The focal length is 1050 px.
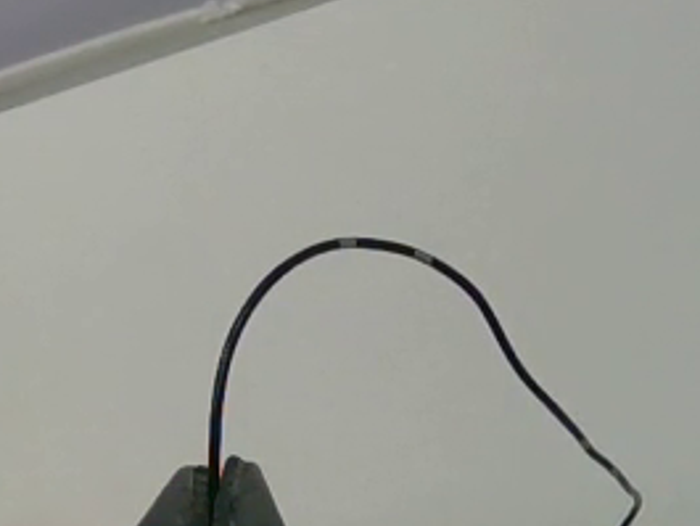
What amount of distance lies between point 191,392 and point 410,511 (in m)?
0.127

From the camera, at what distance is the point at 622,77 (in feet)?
1.648

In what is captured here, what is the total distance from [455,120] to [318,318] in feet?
0.402

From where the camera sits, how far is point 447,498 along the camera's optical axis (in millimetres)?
407

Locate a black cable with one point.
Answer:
[365, 244]

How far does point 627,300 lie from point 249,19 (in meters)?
0.315

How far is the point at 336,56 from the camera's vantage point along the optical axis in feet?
1.905

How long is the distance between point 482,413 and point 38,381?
0.230m

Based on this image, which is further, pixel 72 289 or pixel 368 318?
pixel 72 289

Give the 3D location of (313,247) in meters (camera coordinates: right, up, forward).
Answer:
(-0.019, 0.007, 0.505)

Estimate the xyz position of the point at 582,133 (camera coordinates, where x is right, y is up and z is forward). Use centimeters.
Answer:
(10.4, 5.8, 49.1)

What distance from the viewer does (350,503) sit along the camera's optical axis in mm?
420

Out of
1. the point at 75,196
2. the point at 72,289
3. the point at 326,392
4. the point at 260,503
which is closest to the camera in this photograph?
the point at 260,503

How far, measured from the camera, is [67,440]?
0.488 metres

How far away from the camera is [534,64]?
1.730ft

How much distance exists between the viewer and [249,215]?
0.534 m

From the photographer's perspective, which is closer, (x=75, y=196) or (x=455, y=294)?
(x=455, y=294)

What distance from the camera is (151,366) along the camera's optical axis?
0.497 metres
